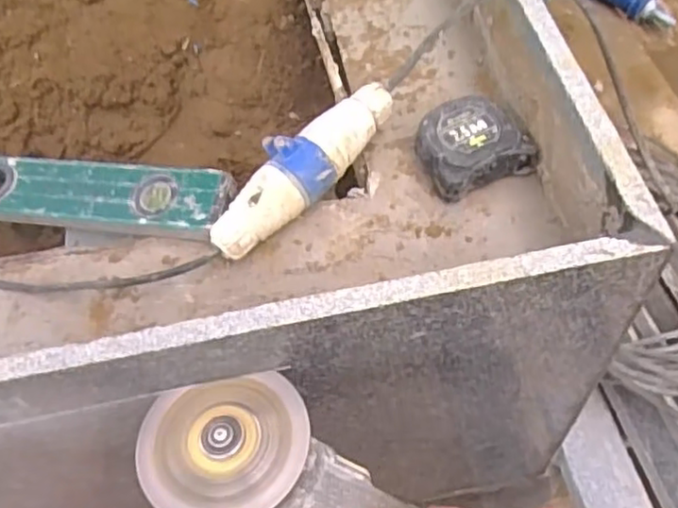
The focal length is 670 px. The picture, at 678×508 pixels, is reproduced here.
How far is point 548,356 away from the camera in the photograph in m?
0.518

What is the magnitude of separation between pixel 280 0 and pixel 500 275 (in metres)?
0.648

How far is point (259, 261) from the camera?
55.7cm

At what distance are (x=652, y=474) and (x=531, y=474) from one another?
13.8 centimetres

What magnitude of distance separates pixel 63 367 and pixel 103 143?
0.431 metres

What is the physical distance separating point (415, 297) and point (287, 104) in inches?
20.58

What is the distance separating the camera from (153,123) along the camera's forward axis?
0.838 meters

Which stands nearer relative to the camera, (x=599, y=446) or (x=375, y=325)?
(x=375, y=325)

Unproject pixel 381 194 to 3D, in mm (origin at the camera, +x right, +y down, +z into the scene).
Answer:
(37, -52, 582)

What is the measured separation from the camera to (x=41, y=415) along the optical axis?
44.1 centimetres

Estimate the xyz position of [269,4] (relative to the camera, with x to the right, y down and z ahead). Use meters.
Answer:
(-0.096, -0.344, 0.922)

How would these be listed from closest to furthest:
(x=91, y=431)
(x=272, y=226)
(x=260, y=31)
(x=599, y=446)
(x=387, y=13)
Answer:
(x=91, y=431)
(x=272, y=226)
(x=387, y=13)
(x=599, y=446)
(x=260, y=31)

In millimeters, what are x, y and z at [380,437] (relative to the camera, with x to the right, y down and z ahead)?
(37, 166, 604)

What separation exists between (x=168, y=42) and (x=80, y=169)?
14.36 inches

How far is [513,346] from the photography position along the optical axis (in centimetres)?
48.9

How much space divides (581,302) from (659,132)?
0.812m

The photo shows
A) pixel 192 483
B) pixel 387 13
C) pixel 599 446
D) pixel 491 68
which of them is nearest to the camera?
pixel 192 483

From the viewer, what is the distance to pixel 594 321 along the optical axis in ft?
1.569

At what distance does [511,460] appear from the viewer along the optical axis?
0.736 meters

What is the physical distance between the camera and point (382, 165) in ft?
1.989

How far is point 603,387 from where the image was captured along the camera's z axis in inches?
33.24

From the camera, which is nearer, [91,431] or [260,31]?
[91,431]
